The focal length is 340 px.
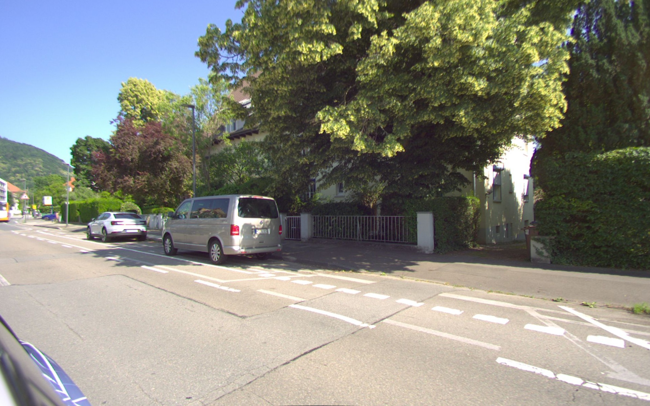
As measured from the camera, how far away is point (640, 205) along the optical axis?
7310 millimetres

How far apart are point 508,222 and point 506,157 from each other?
8.20m

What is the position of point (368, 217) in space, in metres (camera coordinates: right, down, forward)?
(1.77, 0.55, 12.21)

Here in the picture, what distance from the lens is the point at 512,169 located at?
61.9ft

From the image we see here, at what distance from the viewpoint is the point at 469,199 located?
40.9 feet

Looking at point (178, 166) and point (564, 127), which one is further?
point (178, 166)

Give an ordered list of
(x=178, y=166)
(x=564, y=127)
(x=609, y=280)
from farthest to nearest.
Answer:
(x=178, y=166) > (x=564, y=127) > (x=609, y=280)

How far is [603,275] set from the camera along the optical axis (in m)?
7.11

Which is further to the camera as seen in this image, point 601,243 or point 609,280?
point 601,243

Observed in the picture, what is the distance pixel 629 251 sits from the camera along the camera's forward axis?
7502 millimetres

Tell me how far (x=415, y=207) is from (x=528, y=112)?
4.35 m

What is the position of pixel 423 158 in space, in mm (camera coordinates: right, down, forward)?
(3522, -1427, 11501)

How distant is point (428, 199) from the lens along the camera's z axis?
35.7 ft

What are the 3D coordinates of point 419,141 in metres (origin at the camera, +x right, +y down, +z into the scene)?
(3.04, -1.76, 10.24)

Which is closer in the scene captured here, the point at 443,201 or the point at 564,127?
the point at 564,127

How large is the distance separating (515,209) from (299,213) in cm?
1235

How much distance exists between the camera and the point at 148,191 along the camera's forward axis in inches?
960

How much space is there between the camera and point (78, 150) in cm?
5146

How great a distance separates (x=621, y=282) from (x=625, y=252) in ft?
4.82

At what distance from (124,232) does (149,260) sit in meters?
6.73

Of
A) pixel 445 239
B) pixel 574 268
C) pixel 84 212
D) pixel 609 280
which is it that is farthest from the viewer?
pixel 84 212

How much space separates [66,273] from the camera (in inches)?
333

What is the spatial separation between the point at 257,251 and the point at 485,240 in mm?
10753
